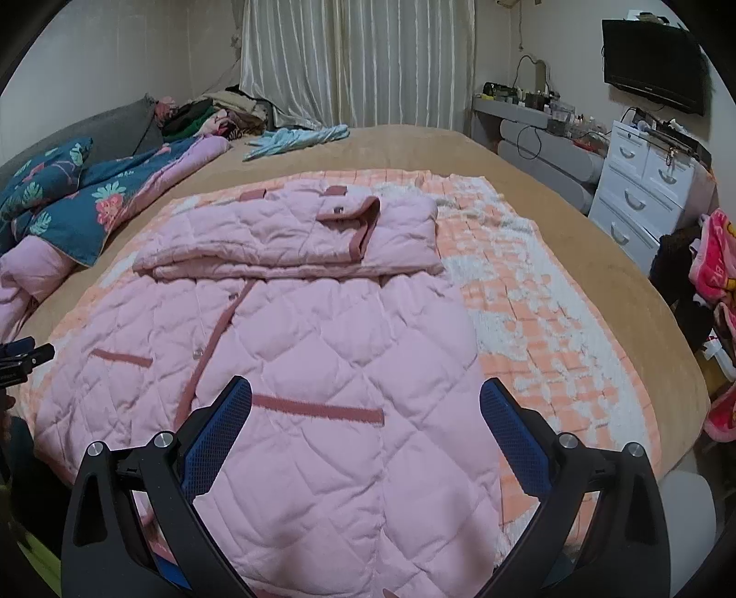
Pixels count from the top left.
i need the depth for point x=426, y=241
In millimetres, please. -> 374
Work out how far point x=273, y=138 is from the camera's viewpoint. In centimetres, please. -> 109.7
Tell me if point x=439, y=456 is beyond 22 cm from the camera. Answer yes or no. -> no
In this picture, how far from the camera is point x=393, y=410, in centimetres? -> 20.7
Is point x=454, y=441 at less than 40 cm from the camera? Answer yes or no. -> yes
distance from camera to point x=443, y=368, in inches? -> 9.0
